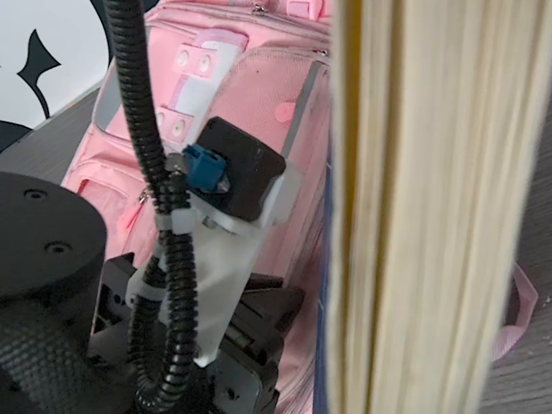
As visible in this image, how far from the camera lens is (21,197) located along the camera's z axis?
165 millimetres

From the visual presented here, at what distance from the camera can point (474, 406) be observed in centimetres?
6.1

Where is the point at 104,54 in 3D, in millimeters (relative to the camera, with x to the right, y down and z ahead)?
(-212, -187, 690)

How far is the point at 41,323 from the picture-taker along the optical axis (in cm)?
13.6

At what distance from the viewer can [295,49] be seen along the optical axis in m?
0.370

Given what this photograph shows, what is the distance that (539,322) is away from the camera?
248mm

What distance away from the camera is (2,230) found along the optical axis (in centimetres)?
15.2

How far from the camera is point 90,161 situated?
478mm

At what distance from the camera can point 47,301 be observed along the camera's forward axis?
0.142 m

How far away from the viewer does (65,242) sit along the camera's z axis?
0.508 ft

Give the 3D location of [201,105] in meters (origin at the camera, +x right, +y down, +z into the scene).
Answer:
(-0.059, -0.082, 0.437)
